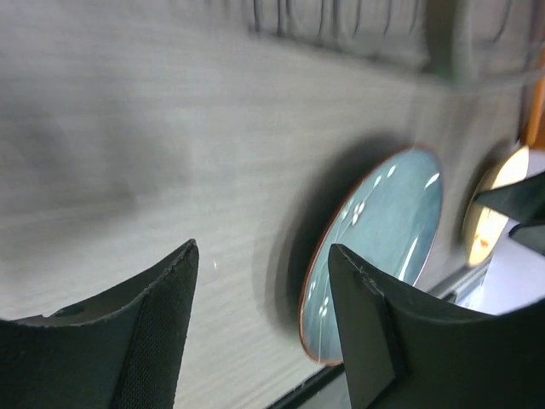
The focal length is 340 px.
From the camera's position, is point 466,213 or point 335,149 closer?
point 335,149

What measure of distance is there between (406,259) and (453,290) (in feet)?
1.108

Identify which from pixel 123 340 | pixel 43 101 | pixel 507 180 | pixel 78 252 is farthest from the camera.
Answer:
pixel 507 180

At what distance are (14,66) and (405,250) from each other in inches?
13.93

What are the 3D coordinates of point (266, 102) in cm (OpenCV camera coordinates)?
(-0.4, -5.8, 18.8)

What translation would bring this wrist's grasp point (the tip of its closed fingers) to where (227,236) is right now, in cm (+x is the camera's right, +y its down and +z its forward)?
(-2.4, 0.0, 5.4)

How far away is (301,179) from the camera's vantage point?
0.230 meters

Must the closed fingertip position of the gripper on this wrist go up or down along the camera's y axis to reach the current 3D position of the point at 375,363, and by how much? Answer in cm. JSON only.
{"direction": "down", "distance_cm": 2.3}

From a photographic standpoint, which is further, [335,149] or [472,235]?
[472,235]

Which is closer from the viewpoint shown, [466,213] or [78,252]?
[78,252]

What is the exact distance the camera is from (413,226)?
13.99 inches

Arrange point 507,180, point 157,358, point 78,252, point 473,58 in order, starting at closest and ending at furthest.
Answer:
point 157,358
point 78,252
point 473,58
point 507,180

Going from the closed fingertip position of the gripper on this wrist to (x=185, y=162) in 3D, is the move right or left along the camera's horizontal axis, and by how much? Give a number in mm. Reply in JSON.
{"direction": "left", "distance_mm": 41}

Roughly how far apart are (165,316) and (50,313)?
86 millimetres

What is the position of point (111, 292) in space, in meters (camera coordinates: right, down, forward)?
(-0.043, 0.023, 0.087)

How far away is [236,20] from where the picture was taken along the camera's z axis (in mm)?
160

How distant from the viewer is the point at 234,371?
0.837 ft

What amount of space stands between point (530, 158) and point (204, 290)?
0.730 metres

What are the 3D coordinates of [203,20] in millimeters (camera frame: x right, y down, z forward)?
(-32, -84, 149)

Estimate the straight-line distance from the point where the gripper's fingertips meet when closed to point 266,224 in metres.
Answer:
0.073

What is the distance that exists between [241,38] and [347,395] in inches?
17.42

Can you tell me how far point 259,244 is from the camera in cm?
22.4

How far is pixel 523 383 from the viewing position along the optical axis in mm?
42

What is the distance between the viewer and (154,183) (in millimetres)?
160

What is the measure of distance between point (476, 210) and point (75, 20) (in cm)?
51.6

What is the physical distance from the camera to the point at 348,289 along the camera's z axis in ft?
0.368

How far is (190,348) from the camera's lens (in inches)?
8.47
